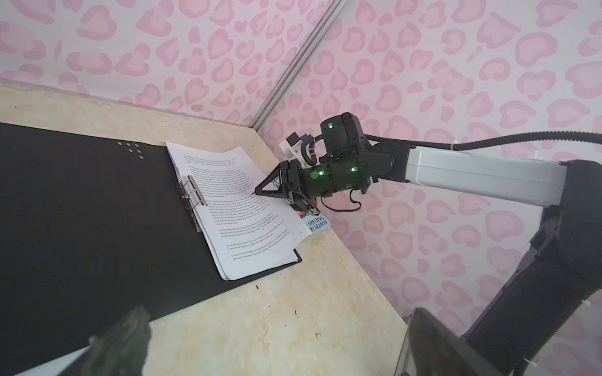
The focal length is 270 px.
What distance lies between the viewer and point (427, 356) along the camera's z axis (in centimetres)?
9.1

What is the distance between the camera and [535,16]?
2.080ft

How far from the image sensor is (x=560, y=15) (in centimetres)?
61.6

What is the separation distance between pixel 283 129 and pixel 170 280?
66.7cm

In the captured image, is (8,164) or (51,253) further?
(8,164)

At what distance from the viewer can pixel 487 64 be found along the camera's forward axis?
2.232 ft

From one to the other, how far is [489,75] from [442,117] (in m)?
0.127

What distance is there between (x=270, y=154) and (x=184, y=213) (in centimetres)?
45.8

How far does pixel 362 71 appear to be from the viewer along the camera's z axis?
2.649 feet

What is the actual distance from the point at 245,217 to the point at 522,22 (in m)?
0.744

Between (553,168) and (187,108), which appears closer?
(553,168)

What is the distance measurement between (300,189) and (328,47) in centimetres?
54.9

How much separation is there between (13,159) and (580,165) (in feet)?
2.217

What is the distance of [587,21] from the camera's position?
0.599 metres

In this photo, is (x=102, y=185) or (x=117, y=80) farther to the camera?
(x=117, y=80)

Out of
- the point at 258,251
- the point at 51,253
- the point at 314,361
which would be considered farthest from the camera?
the point at 258,251

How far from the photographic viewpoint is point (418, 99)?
75.2 centimetres

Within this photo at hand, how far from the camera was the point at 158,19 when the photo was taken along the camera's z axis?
0.499 m

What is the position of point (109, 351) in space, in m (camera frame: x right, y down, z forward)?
(-0.053, 0.041, 0.073)

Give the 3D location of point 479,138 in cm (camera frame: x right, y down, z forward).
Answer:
(43.0, -11.6, 70.2)

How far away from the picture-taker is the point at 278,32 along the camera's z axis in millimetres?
739

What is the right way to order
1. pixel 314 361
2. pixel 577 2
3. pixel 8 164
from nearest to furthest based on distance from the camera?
pixel 8 164 < pixel 314 361 < pixel 577 2

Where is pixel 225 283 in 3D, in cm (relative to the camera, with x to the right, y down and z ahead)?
(-11.9, 13.6, 42.3)
